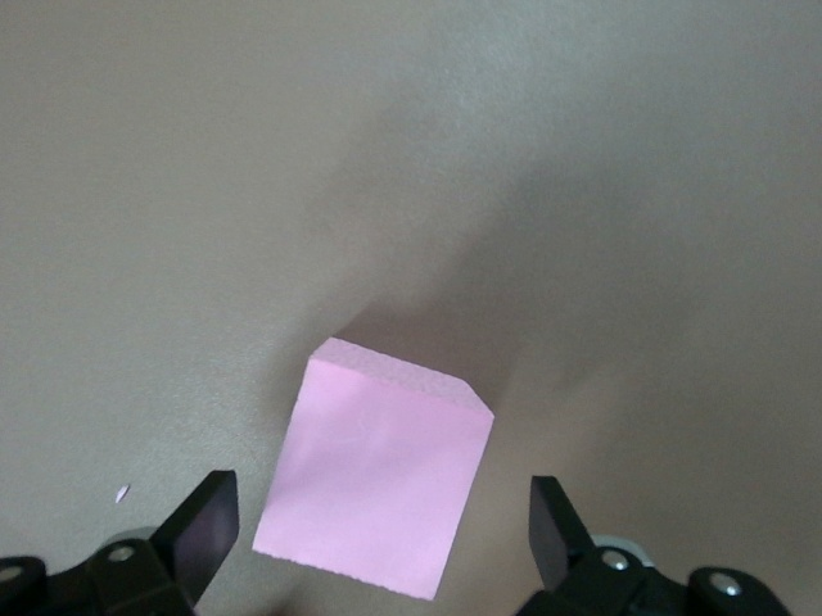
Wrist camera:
I need the offset from my fingertips to the pink block along my own left/right, up/down and forward/back axes.

right by 2 millimetres, up by 26 millimetres, back by 12 millimetres

